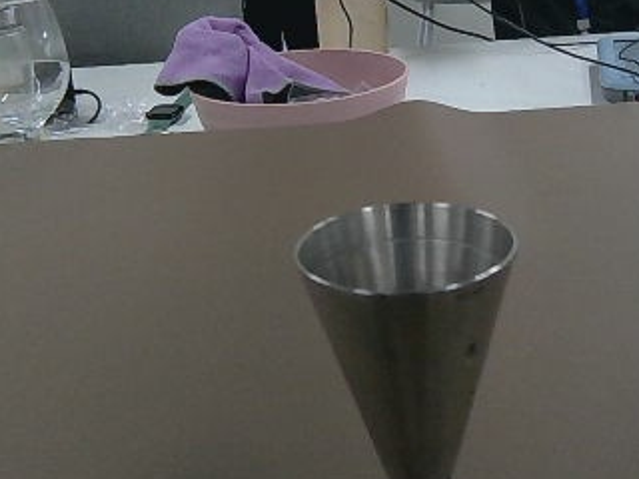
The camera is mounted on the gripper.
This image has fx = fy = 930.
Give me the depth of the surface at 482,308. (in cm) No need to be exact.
18 centimeters
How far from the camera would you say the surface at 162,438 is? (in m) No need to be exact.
0.34 meters
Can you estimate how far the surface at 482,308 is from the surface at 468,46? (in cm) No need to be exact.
118 centimeters
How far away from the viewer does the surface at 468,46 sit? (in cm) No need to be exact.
131 centimeters
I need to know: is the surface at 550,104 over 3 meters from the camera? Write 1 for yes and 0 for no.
0
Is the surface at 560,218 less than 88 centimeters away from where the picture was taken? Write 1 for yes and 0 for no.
1
